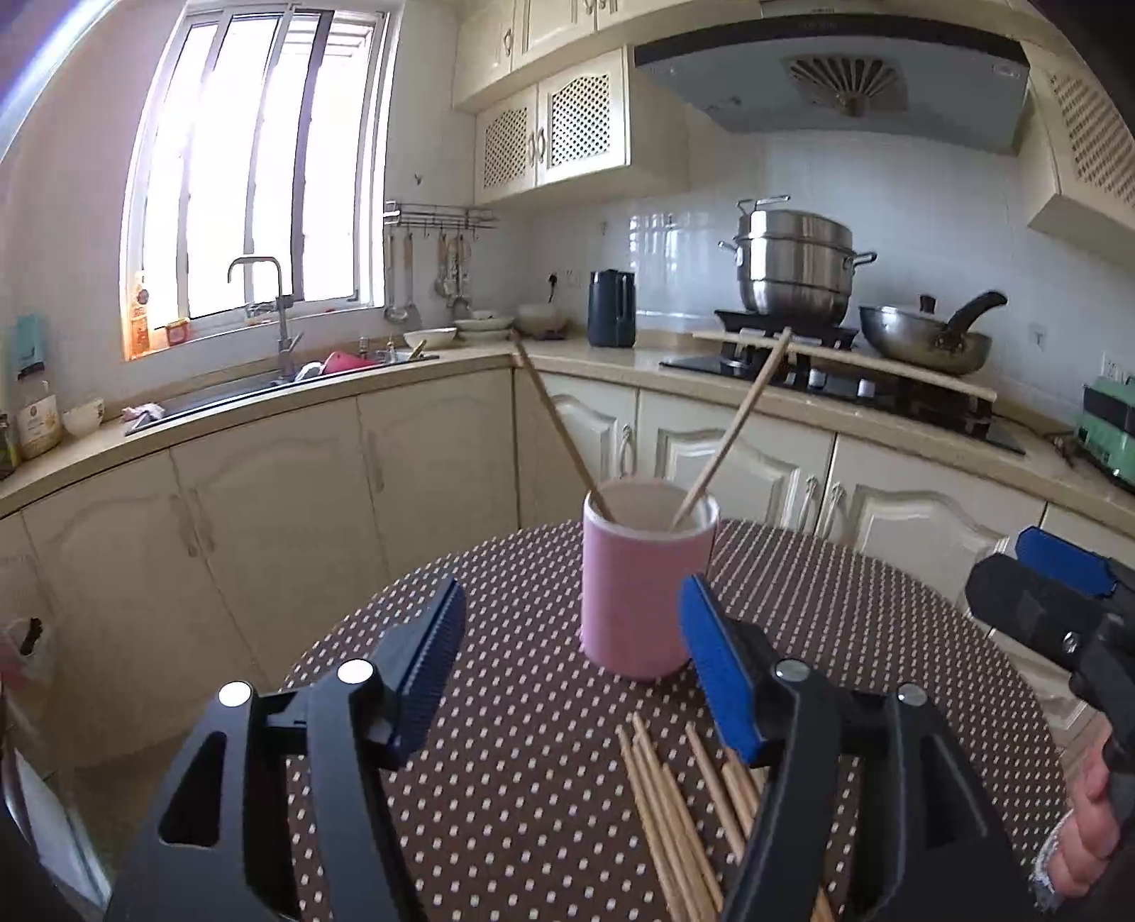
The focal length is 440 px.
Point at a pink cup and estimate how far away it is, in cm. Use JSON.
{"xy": [636, 564], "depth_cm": 23.5}
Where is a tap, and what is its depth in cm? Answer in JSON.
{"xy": [281, 302], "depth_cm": 99.8}
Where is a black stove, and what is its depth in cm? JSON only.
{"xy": [920, 401], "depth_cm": 70.2}
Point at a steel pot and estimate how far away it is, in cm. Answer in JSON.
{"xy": [904, 334], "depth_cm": 61.7}
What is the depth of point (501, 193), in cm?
136.4
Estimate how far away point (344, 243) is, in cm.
127.4
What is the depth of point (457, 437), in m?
1.088
